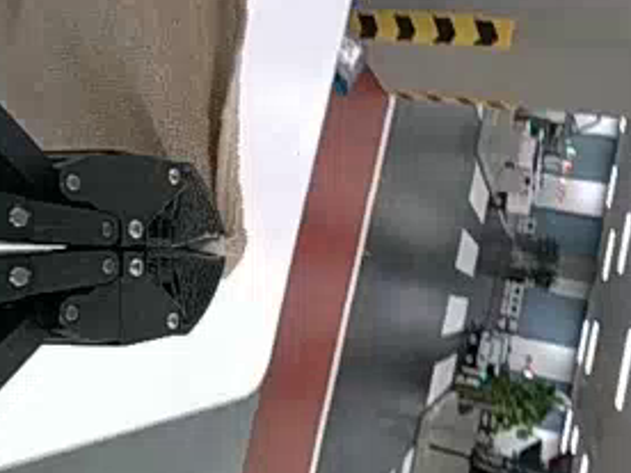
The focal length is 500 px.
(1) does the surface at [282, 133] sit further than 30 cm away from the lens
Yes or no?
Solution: yes
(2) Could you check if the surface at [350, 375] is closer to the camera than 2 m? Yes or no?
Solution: no
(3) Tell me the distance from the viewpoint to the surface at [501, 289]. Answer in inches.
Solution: 513.1 in
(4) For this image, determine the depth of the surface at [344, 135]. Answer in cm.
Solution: 280.5 cm
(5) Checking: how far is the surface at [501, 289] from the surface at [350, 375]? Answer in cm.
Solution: 1069.5 cm
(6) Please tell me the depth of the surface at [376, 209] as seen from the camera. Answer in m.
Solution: 3.387 m
